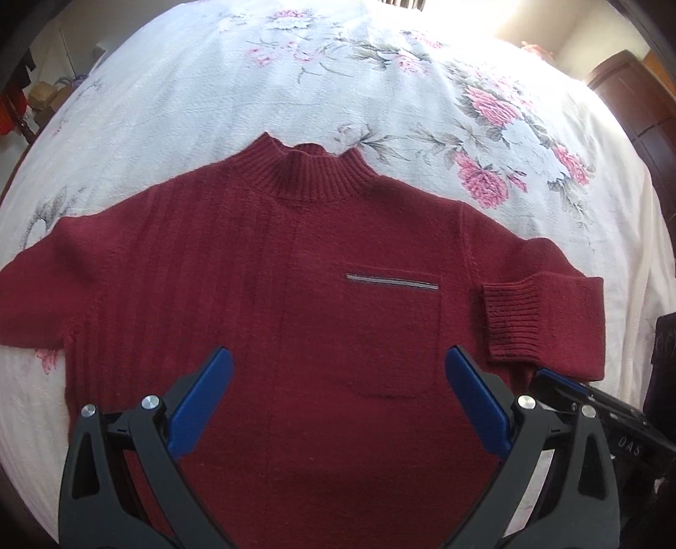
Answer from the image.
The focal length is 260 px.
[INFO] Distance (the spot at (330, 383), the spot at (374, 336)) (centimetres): 5.2
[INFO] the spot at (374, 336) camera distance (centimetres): 20.7
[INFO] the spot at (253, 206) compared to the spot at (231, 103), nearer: spot at (253, 206)
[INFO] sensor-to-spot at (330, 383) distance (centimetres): 18.9
